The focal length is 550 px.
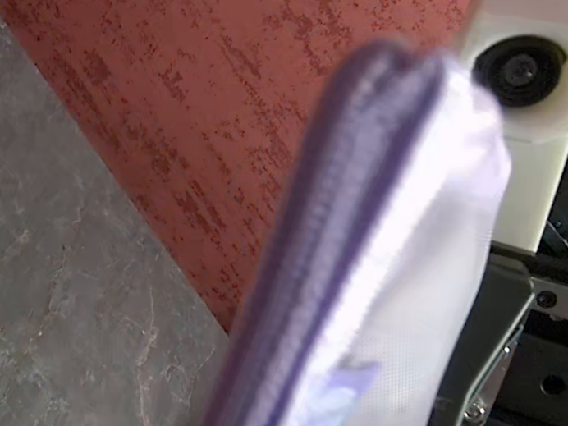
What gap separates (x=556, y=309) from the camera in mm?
199

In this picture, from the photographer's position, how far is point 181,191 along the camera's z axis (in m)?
0.739

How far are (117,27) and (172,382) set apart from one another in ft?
1.337

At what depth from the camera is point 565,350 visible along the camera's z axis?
202mm

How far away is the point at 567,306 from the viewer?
0.199 metres

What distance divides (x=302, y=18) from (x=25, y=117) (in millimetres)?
325

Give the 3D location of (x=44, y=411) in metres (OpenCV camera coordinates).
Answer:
(-0.191, 0.148, 0.409)

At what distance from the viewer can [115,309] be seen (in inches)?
21.56

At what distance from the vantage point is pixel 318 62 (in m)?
0.664

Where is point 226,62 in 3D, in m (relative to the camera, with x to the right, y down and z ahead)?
(-0.074, -0.168, 0.674)

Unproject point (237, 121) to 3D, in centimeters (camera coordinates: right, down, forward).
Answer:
(-6.2, -10.6, 69.7)

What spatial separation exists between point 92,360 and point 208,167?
311mm

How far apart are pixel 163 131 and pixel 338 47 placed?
236mm

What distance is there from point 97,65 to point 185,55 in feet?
0.393

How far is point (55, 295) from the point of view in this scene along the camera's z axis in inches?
18.92

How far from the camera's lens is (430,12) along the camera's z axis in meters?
0.636

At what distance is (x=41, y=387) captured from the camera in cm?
41.8
